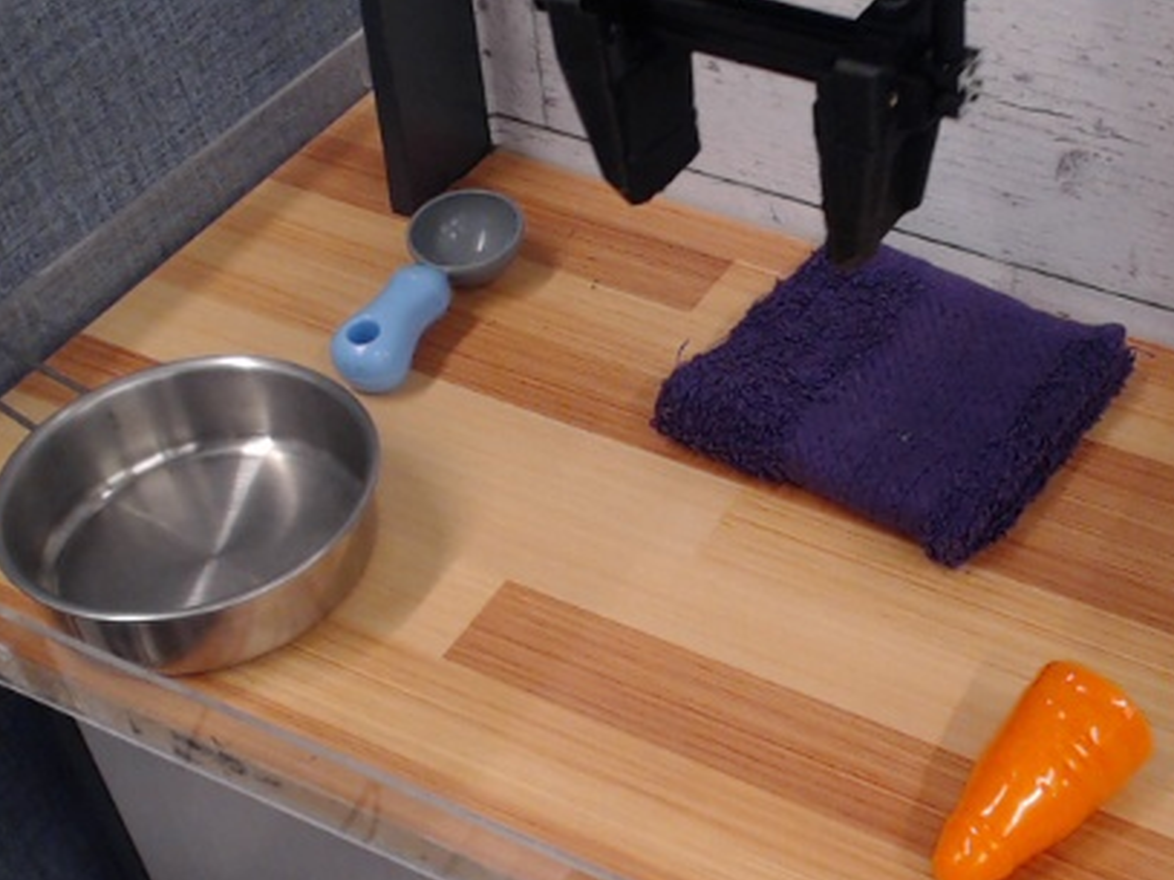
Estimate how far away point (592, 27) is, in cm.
35.5
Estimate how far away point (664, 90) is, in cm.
38.2
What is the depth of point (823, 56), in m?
0.34
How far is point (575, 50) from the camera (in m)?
0.36
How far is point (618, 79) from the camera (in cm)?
36.6
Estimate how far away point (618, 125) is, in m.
0.37
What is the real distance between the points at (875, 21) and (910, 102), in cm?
1.7
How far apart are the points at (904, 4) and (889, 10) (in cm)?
0.3
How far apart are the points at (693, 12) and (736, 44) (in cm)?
1.1
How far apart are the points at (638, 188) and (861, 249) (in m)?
0.06
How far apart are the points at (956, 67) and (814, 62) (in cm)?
3.0
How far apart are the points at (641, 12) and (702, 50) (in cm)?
1.5
